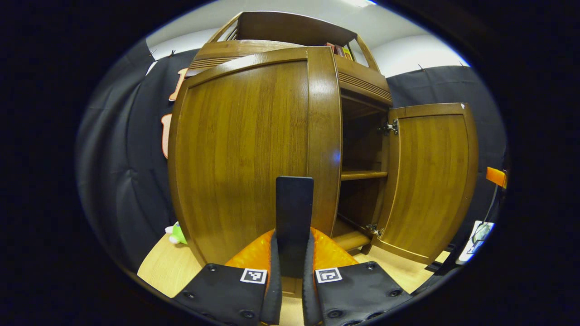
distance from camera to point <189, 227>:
21.0 centimetres
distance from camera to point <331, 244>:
9.5 centimetres
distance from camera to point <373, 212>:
44.1 centimetres
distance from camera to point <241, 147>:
16.7 centimetres
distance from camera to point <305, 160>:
15.3 centimetres
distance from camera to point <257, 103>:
15.7 centimetres
